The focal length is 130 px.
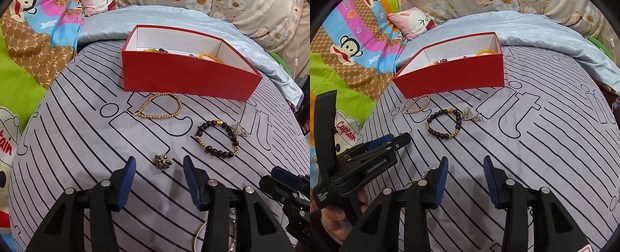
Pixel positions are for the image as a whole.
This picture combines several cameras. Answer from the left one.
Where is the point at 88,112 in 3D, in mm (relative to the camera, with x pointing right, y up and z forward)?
(-89, 18, 156)

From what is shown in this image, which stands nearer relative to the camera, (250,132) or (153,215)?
(153,215)

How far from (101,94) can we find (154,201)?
0.157 meters

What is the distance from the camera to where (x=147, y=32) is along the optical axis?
0.248 m

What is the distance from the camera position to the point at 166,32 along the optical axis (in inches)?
9.80

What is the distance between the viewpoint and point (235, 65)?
222 millimetres

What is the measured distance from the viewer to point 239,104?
19.4cm

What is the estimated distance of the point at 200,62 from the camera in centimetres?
14.3

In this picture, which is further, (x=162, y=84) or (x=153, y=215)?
(x=162, y=84)

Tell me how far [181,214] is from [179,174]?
0.042 m

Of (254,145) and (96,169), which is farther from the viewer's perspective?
(254,145)

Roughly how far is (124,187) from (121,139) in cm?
6.9

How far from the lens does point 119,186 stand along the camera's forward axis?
75mm

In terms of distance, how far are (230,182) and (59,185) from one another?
19.6cm

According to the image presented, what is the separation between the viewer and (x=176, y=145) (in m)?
0.144

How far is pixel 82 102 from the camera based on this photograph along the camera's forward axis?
16.4 cm

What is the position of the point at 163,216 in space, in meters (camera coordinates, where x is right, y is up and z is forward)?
(0.008, -0.087, 0.102)
